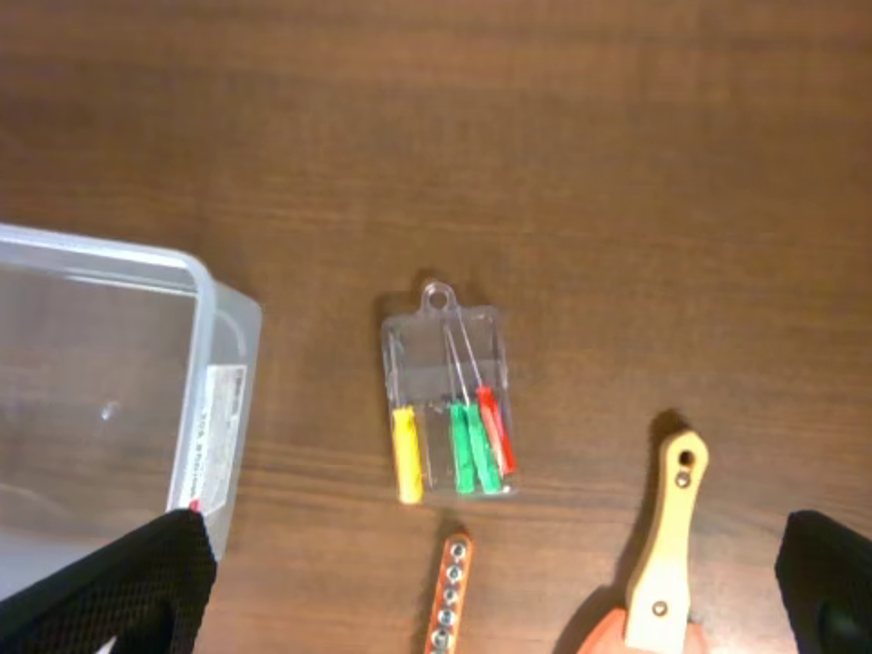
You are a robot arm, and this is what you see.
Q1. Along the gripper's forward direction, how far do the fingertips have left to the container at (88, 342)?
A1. 10.1 in

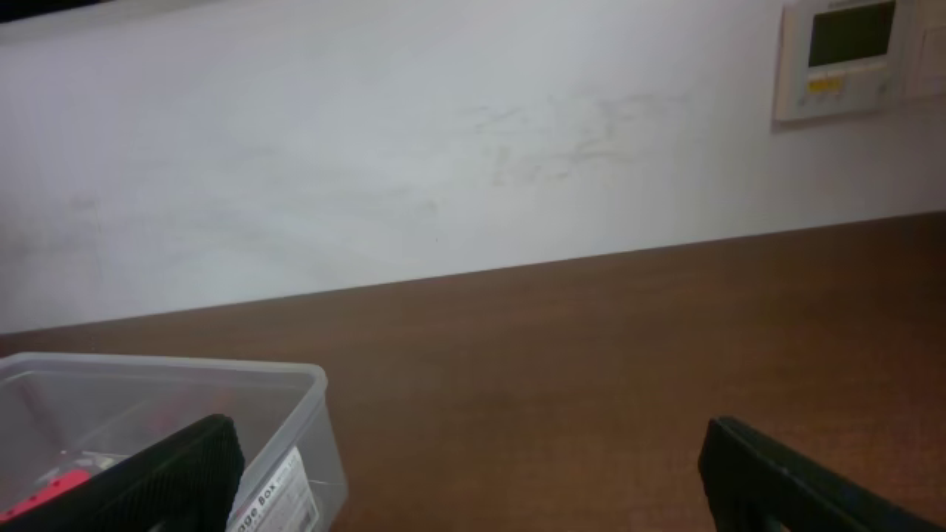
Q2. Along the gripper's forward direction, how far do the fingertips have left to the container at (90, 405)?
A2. 8.9 in

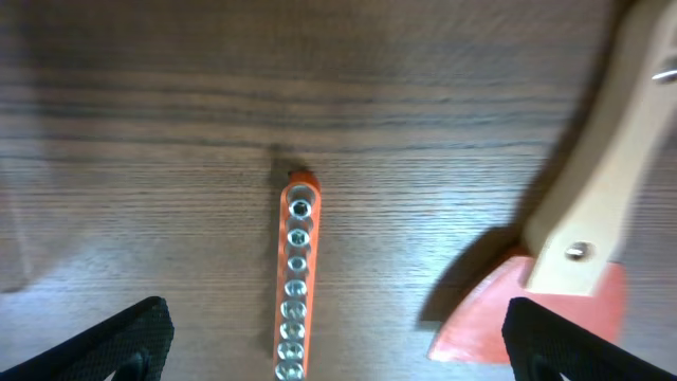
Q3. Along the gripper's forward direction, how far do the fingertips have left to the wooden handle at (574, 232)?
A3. 2.1 in

